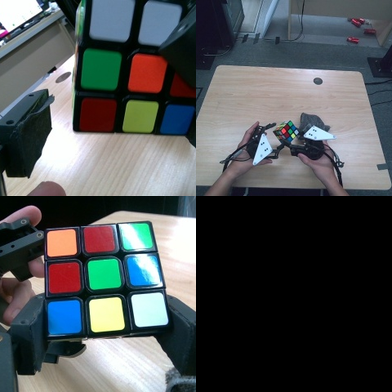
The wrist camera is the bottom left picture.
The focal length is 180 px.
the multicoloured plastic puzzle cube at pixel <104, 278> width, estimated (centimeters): 5.6
